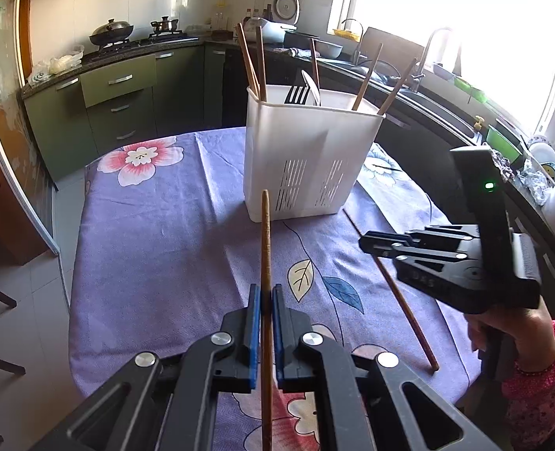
The surface at (97, 217) is farther from the camera than the surface at (265, 129) by 0.065 metres.
Of the surface at (274, 131) and the surface at (129, 197), the one in front from the camera's view is the surface at (274, 131).
Comparing how far the surface at (275, 137) and the surface at (205, 139) are from the camera, the nearer is the surface at (275, 137).
The picture puts the surface at (293, 88) at a depth of 0.236 metres.
Measured point to point, the surface at (275, 137) and the surface at (205, 139) are 0.264 metres apart.
The straight-line distance between the surface at (274, 131) and the surface at (265, 129) is 0.008 metres.
